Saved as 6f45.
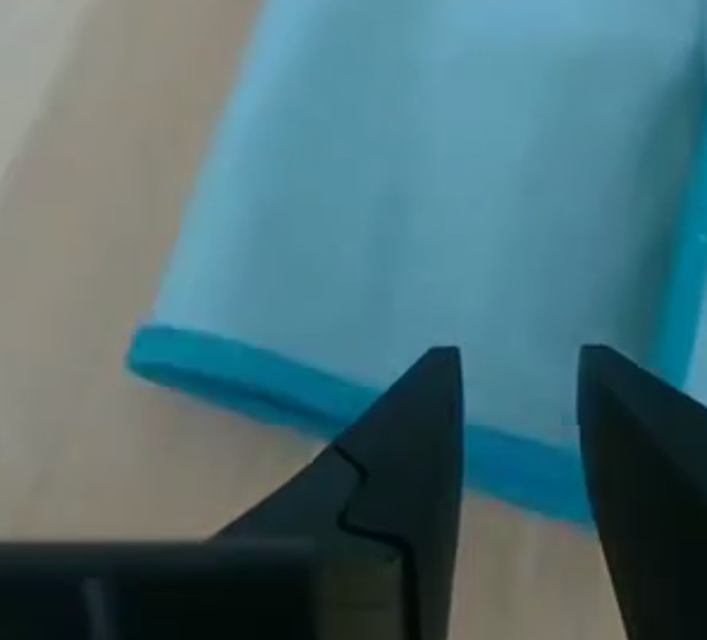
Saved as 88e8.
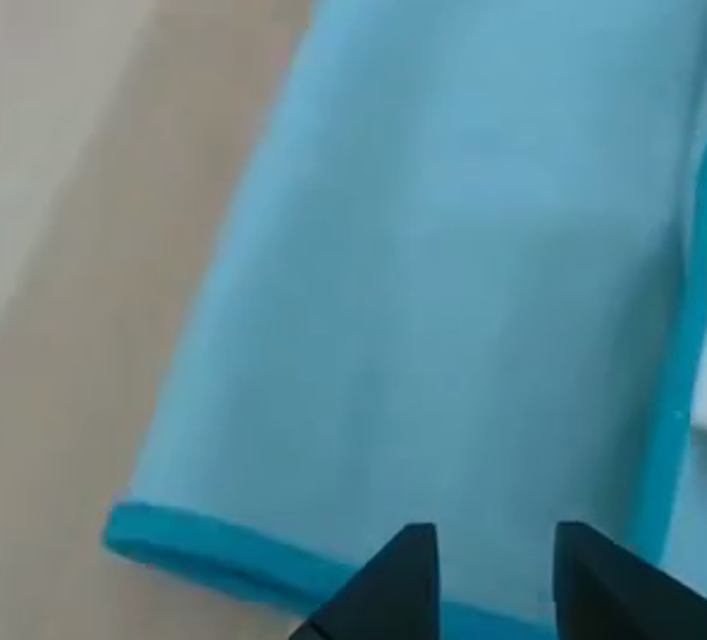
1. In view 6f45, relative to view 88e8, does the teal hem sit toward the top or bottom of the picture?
top
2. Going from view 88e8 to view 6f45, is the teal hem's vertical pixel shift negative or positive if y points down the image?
negative
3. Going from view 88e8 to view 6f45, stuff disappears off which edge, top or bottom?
top
